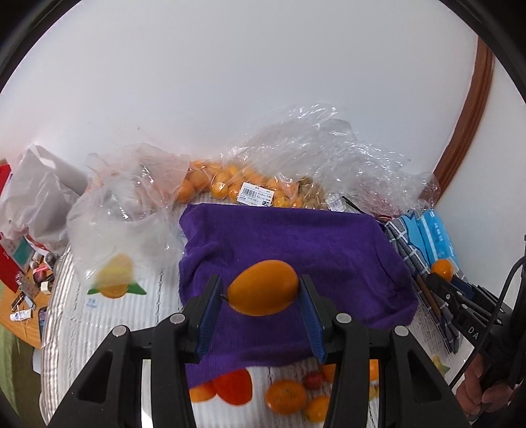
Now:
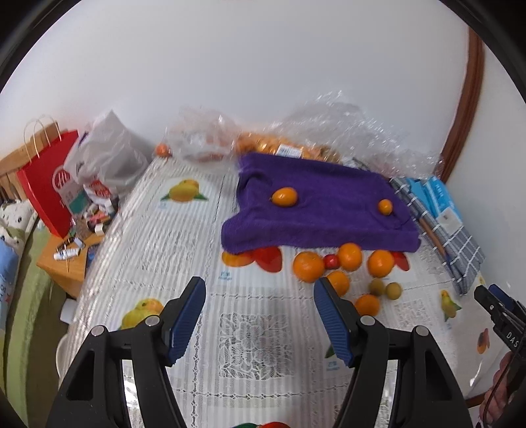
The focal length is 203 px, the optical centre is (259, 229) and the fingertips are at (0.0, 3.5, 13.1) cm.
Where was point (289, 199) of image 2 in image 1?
[257, 294]
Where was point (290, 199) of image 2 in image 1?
[257, 296]
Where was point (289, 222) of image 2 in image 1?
[258, 348]
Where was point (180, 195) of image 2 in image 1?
[111, 287]
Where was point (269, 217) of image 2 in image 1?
[231, 347]
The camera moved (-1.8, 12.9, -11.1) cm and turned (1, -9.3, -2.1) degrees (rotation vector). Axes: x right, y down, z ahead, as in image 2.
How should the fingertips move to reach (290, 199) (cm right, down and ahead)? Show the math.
Match in image 1: (257, 296)
Lens distortion: small
Corrected for the turn = (257, 296) rotated by (-1, 9.3, 2.1) degrees = (288, 301)
Disparity in y = 301 - 199 = 102 px
Pixels from centre = 301 - 229 = 72 px
Depth = (focal length * move down - pixels from centre * move ahead) / disparity = (203 * 12.9 - 72 * (-11.1)) / 102 = (2618.7 - (-799.2)) / 102 = 3417.9 / 102 = 33.5 cm
Right of the camera = (x - centre x) * depth / focal length = (290 - 259) * 33.5 / 203 = 5.1 cm
Down from the camera = (y - centre y) * depth / focal length = (199 - 229) * 33.5 / 203 = -5.0 cm
Offset = (right, down, depth) - fingertips = (5.1, -5.0, 33.5) - (0.0, 3.5, 13.1) = (5.1, -8.5, 20.4) cm
Would closing now pinch that exact spot? no
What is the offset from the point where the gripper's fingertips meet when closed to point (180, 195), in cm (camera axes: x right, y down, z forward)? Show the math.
Match in image 1: (111, 287)
Lens distortion: too large to triangulate
Depth by eye ~ 34.0 cm
Right of the camera ~ -14.1 cm
Down from the camera ~ -6.0 cm
Offset = (right, down, depth) - fingertips = (-14.1, -6.0, 34.0) - (0.0, 3.5, 13.1) = (-14.1, -9.5, 20.9) cm
Would closing now pinch that exact spot? no
